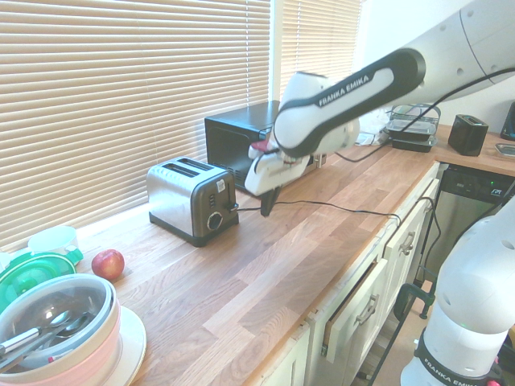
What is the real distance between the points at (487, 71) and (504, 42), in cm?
4.2
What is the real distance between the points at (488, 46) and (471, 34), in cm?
2.5
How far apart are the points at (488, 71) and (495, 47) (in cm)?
3.4
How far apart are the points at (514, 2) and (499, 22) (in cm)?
2.3
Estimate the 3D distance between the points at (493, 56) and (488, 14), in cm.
5.0
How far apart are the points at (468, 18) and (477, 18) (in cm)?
1.1
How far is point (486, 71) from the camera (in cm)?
42.3
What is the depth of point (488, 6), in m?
0.388
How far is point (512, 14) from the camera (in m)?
0.374
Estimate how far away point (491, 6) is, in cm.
38.6
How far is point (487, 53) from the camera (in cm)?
40.3
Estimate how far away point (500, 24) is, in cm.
38.2
